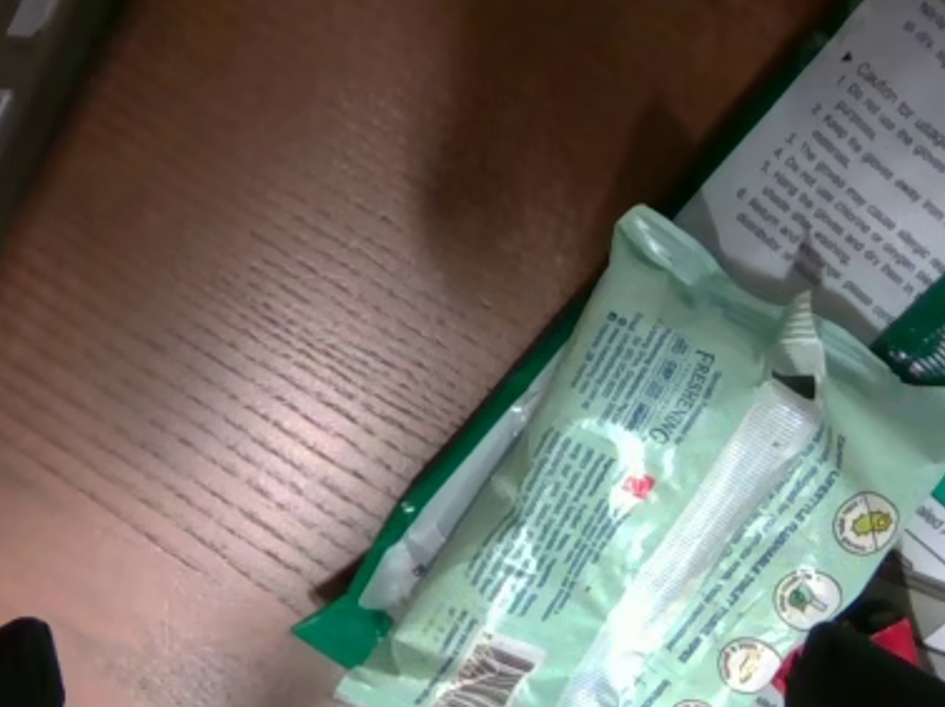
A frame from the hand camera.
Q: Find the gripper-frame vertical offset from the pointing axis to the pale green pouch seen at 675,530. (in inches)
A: Down by 1.1 in
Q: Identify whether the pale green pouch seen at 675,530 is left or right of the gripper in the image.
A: Right
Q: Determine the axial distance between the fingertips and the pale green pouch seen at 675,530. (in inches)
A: 2.6 in
